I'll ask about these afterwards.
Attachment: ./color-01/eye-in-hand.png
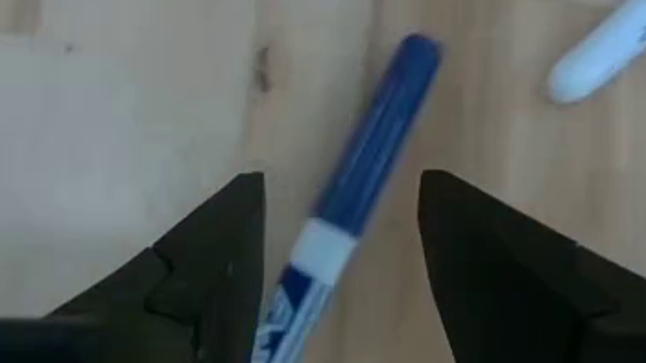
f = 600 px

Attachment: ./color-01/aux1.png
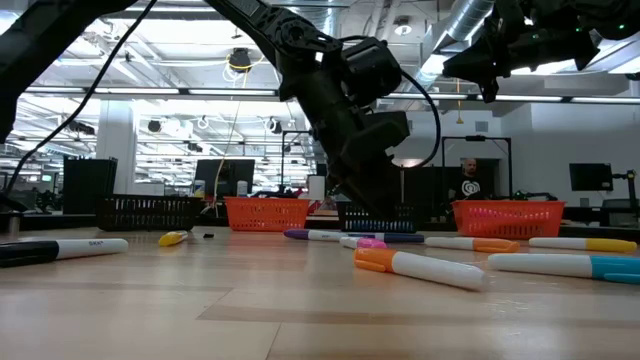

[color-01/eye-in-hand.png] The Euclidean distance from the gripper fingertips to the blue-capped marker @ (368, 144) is 19 mm.
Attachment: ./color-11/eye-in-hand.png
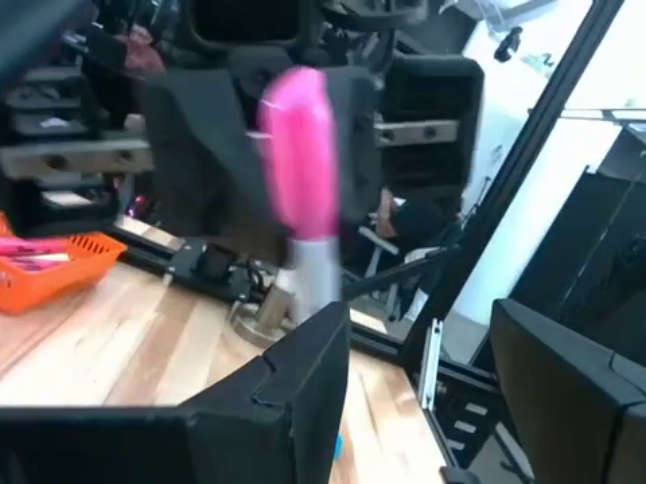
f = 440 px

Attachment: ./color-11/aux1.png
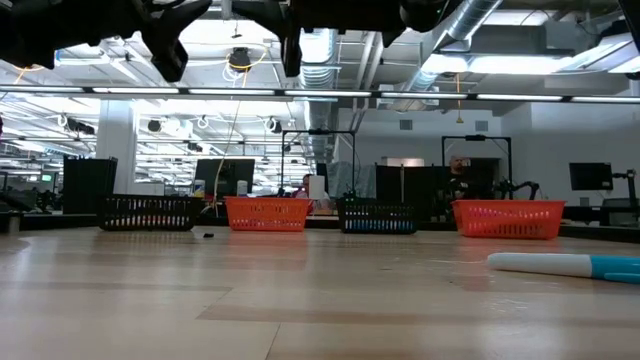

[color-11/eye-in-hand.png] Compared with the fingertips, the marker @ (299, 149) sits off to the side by 29 mm to the left.
